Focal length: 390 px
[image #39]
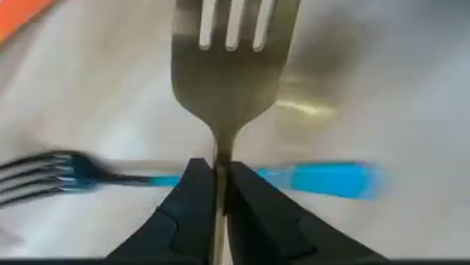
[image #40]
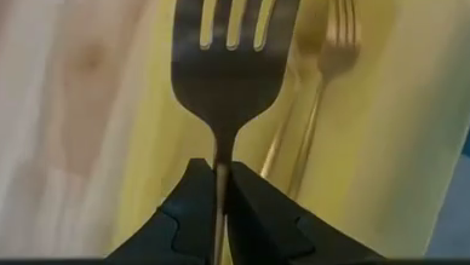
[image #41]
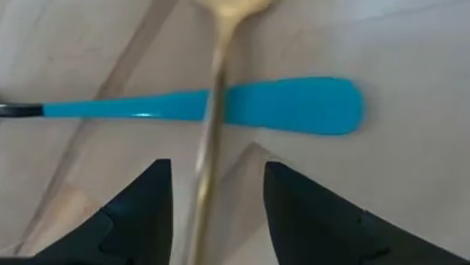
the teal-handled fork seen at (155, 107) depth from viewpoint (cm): 12
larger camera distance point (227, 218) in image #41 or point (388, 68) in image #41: point (227, 218) in image #41
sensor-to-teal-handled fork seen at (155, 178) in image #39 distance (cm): 17
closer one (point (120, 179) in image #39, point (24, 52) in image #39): point (24, 52) in image #39
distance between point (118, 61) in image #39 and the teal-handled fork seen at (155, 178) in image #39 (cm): 6
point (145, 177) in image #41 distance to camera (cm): 9
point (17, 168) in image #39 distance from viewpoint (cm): 16
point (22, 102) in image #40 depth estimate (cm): 20
